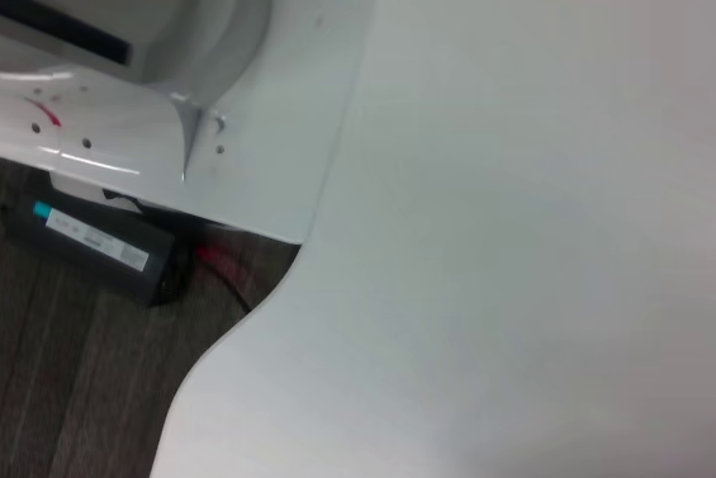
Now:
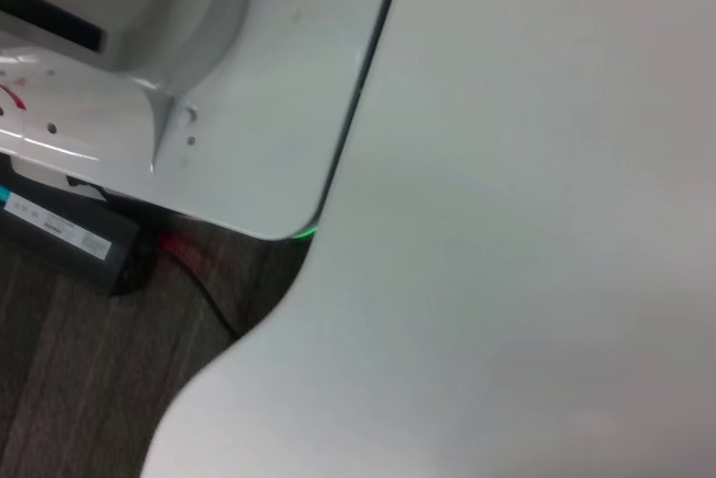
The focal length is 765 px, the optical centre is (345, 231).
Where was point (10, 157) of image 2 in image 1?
[49, 174]
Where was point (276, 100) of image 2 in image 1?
[301, 106]
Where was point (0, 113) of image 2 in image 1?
[37, 130]
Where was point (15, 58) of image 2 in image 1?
[50, 76]
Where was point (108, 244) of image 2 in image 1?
[146, 255]
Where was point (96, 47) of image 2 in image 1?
[123, 60]
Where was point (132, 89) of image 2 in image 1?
[162, 101]
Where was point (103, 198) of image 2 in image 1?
[138, 210]
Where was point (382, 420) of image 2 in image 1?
[380, 394]
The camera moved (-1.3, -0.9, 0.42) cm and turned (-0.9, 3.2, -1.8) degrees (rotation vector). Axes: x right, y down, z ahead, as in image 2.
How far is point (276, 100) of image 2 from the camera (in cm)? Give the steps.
Match in image 1: (301, 106)
Lens distortion: small
With the camera's turn undone = (301, 106) rotated by (0.9, -3.2, 1.8) degrees = (262, 91)
Disparity in x = 262 - 276 = -14 px
Pixels from centre = 262 - 345 = -83 px
Depth = (focal length * move right - pixels from centre * move ahead) / disparity = (765 * (-1.3) - (-83) * 0.42) / (-14) = (-994.5 - (-34.86)) / (-14) = -959.64 / (-14) = 68.5 cm
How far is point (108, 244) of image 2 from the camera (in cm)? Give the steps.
Match in image 1: (146, 255)
Lens distortion: small
With the camera's turn undone = (146, 255) rotated by (0.9, -3.2, 1.8) degrees = (99, 236)
Disparity in x = 99 - 108 = -9 px, too small to triangulate
Depth ~ 90.1 cm
